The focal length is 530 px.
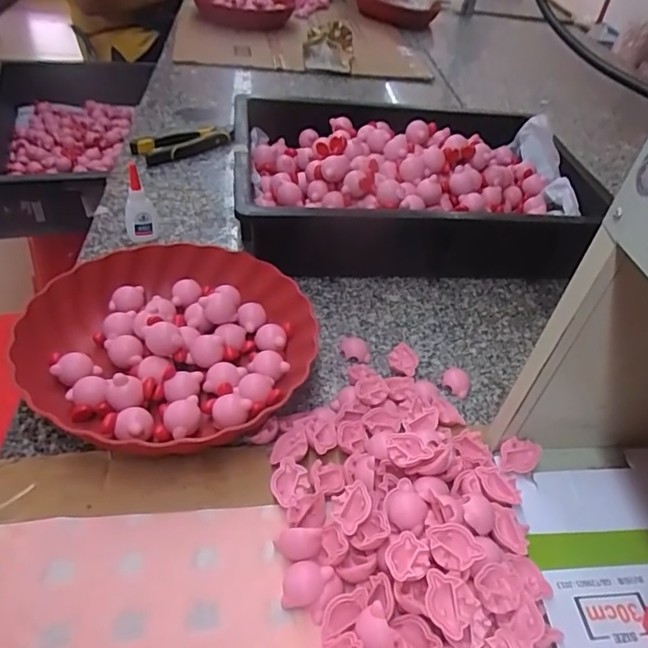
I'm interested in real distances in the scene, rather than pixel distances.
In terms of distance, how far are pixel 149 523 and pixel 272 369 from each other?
158 millimetres

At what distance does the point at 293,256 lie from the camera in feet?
1.899

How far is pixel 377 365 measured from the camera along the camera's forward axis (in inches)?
20.13

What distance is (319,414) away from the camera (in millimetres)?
440

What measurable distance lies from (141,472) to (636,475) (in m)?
0.390

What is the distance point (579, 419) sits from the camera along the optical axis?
0.408 meters

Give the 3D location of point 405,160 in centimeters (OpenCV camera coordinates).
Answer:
(9.4, -18.7, 61.7)

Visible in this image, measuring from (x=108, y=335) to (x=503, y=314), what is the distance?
0.406 meters

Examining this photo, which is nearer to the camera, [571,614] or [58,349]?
[571,614]

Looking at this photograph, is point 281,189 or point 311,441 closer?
point 311,441

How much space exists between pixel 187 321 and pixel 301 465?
0.180 m

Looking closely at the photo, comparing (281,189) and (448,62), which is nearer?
(281,189)

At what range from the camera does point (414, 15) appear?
132.2cm

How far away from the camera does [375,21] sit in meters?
1.344

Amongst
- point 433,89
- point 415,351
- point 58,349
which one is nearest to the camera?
point 58,349

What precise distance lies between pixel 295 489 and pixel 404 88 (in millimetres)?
948

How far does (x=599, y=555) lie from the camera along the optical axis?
0.362 meters

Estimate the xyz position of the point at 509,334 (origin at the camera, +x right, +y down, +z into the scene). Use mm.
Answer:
(200, 12, 562)

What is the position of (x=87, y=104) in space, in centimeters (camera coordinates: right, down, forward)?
(-53.6, -49.8, 126.6)

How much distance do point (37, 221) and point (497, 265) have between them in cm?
79.7

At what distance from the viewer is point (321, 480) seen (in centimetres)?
39.1

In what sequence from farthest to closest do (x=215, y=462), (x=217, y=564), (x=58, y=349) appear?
(x=58, y=349)
(x=215, y=462)
(x=217, y=564)

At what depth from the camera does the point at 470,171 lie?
621 millimetres
